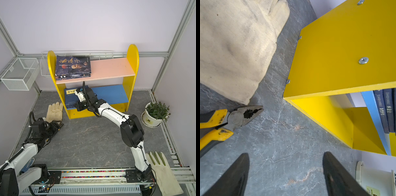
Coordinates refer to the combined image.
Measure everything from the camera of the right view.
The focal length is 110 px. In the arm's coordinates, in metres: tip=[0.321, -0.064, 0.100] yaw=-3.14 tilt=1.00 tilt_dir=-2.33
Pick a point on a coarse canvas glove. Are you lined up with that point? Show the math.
Coarse canvas glove: pixel (202, 42)
Spot straight below the gripper: (236, 144)
Gap right in the image: about -0.054 m
Gap up in the image: about 0.115 m
Image right, in the arm's axes = (cos(yaw), sin(yaw)) = (cos(-3.14), sin(-3.14)) = (-1.000, -0.002)
Image up, in the arm's axes = (-sin(yaw), cos(yaw)) = (0.002, -1.000)
Move = gap right * image right + gap up * image up = -0.054 * (-1.000, -0.002) + 0.115 * (0.002, -1.000) = (0.054, -0.115) m
New position = tip + move = (0.321, -0.064) + (0.054, -0.115) = (0.375, -0.179) m
Distance to move = sqrt(0.054^2 + (-0.115)^2) = 0.127 m
Lined up (within 0.02 m)? 0.127 >= 0.02, so no
